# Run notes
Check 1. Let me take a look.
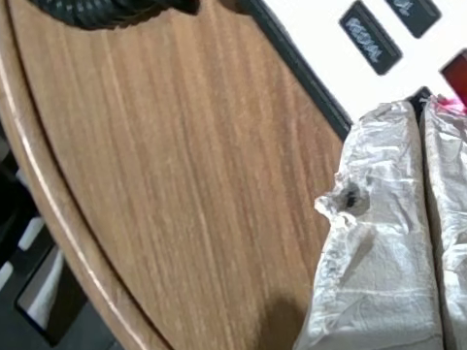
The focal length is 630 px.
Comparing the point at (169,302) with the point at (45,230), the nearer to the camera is the point at (169,302).
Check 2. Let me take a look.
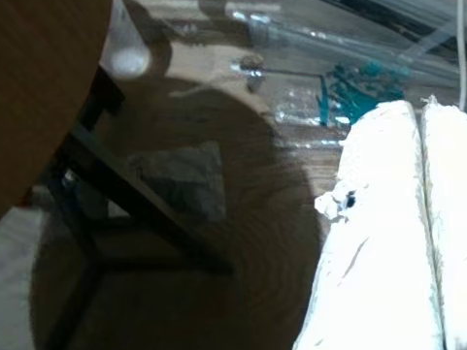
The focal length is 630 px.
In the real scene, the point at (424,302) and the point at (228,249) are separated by 71.5 cm, point to point.
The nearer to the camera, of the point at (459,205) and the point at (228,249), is the point at (459,205).
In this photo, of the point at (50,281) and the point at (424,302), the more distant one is the point at (50,281).
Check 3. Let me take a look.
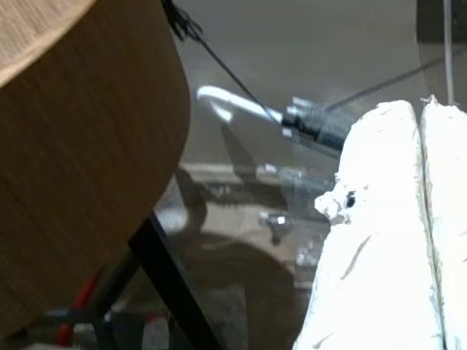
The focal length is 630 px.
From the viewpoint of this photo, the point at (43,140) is 35.6 cm away.
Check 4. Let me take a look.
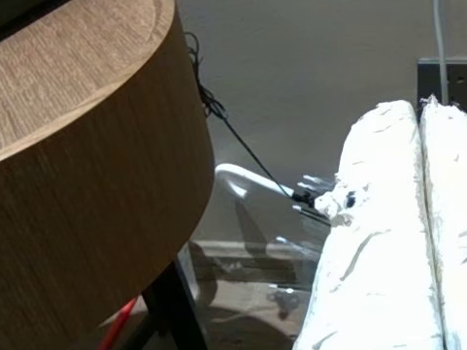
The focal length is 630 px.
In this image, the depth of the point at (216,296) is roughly 106.2 cm.
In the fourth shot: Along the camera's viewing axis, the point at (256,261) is 105.0 cm out.
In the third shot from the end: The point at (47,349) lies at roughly 76.7 cm from the camera.
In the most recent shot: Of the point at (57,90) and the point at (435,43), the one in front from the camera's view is the point at (57,90).
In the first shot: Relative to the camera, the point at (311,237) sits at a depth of 19.9 cm.
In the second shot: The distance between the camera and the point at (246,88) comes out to 85.5 cm.
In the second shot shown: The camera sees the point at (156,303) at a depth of 77.6 cm.
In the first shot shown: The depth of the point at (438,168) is 10.0 cm.
